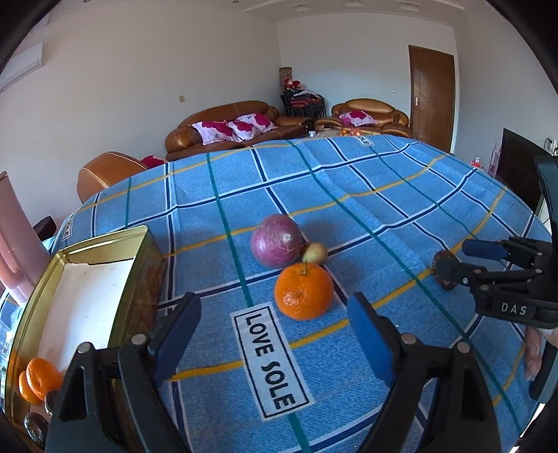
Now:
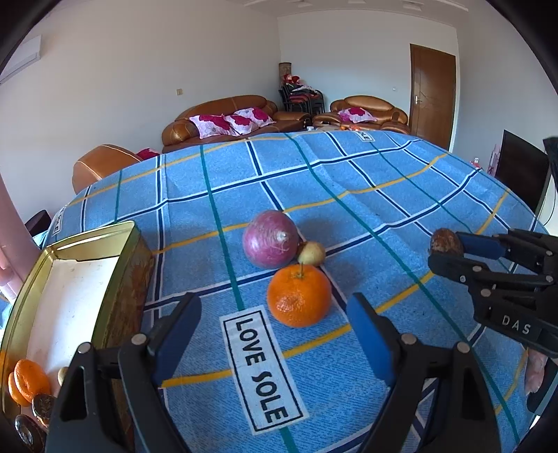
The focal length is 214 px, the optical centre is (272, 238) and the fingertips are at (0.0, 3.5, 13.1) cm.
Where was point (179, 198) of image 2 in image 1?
[188, 204]
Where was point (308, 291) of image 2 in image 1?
[312, 286]
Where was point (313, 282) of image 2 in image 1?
[316, 278]
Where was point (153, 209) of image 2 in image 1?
[163, 214]
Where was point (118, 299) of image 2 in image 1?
[134, 298]
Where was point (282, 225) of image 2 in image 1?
[287, 228]
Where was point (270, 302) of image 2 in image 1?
[277, 298]
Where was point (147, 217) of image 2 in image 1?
[158, 222]
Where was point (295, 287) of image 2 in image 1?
[300, 283]
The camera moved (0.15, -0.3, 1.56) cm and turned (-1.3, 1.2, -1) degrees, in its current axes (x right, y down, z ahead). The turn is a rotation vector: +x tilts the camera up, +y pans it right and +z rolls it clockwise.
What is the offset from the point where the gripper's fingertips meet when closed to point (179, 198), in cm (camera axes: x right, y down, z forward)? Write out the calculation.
Match in image 1: (188, 204)
Lens distortion: small
With the camera's turn undone = (188, 204) rotated by (1.3, -1.2, 1) degrees = (183, 197)
Disparity in x = 183 − 179 = 4 px, too small to triangulate
Depth ≈ 27.7 cm
Right of the camera ≈ -13.1 cm
Down from the camera ≈ -5.6 cm
Offset = (right, down, depth) − fingertips = (-13.1, -5.6, 27.7) − (0.0, 3.5, 13.1) = (-13.1, -9.1, 14.6) cm
Would closing now pinch that exact spot? no
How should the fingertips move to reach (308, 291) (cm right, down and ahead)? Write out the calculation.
Match in image 1: (312, 286)
Lens distortion: small
With the camera's turn undone = (312, 286) rotated by (1.3, -1.2, 1) degrees = (306, 281)
Disparity in y = 281 − 291 = -10 px
Pixels from centre = 281 − 238 = 43 px
Depth = (focal length × move down − pixels from centre × move ahead) / disparity = (214 × (-0.3) − 43 × 1.56) / (-10) = (-64.2 − 67.08) / (-10) = -131.28 / (-10) = 13.1 cm
Right of the camera ≈ 2.2 cm
Down from the camera ≈ 3.4 cm
Offset = (right, down, depth) − fingertips = (2.2, 3.4, 13.1) − (0.0, 3.5, 13.1) = (2.2, -0.1, 0.0) cm
Would closing now pinch that exact spot? maybe
